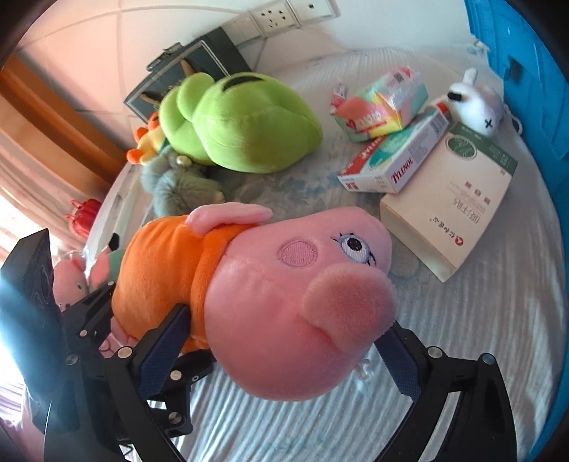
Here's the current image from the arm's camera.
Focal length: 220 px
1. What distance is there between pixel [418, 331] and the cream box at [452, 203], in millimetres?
Estimated: 98 millimetres.
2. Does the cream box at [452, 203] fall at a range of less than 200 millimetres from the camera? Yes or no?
yes
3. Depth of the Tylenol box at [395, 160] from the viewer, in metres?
0.141 metres from the camera.
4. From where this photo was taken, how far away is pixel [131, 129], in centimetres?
Pixel [131, 129] sits about 59.0 centimetres away.
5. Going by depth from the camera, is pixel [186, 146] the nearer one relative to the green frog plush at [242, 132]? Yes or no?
no
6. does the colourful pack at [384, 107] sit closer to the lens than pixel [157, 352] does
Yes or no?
no
